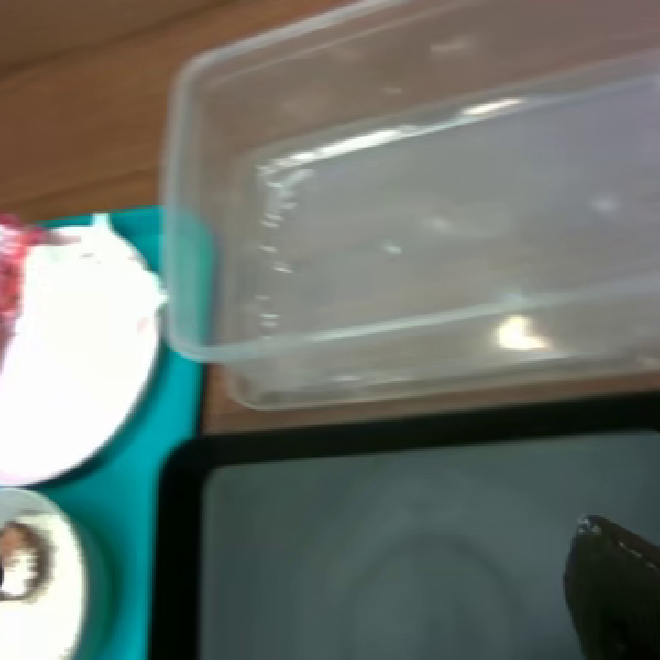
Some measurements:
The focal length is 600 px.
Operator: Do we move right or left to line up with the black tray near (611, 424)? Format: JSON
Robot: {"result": "right"}
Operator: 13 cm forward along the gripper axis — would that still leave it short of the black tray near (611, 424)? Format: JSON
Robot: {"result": true}
